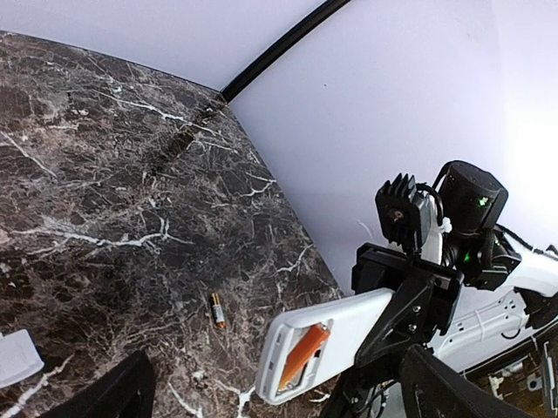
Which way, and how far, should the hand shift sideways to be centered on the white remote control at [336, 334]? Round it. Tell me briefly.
That's 3 cm right.
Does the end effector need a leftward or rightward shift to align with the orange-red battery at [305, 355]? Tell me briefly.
Hmm, right.
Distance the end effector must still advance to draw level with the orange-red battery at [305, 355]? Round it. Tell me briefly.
Around 3 cm forward.
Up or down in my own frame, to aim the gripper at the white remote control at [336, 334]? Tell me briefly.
The gripper should go down.
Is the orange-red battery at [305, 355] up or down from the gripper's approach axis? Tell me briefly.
It's down.
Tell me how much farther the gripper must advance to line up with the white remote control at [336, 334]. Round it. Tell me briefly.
5 cm more.
